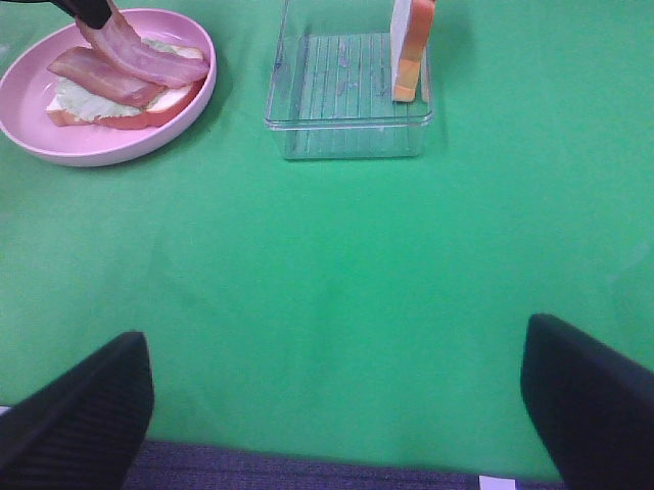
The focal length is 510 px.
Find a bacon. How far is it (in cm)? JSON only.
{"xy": [78, 63], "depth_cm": 47.1}
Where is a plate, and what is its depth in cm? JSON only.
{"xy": [92, 145], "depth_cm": 45.8}
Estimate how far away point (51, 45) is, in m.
0.527
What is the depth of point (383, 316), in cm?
34.4
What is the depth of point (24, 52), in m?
0.515
